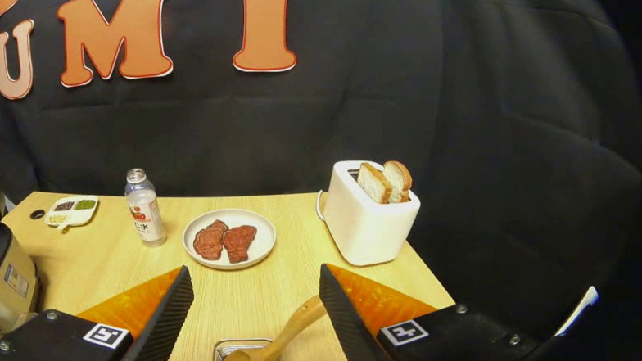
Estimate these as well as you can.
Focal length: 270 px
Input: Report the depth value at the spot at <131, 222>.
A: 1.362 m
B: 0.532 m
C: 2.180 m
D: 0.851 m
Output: B
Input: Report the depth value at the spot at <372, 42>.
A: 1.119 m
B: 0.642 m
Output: B
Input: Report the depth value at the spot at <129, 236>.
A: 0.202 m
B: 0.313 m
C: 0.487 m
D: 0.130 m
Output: C
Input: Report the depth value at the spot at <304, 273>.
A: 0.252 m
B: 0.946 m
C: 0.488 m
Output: C
